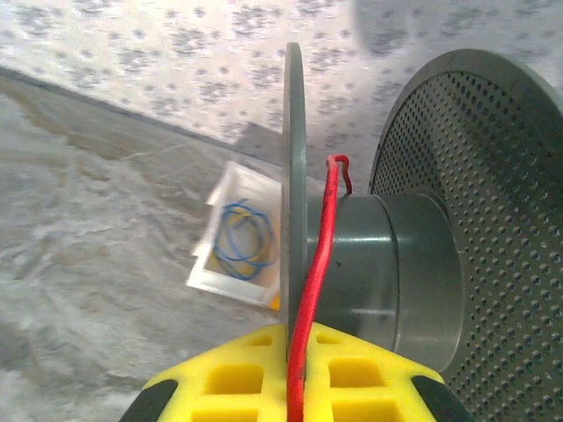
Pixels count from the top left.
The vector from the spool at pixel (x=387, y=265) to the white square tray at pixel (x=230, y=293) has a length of 37.4 cm.
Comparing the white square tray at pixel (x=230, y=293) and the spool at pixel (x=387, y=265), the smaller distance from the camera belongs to the spool.
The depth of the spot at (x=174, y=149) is 56.6 cm.
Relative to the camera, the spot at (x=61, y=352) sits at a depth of 38.0 cm.
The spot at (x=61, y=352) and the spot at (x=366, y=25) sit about 53.2 cm from each other.
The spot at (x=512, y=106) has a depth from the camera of 10.6 cm.
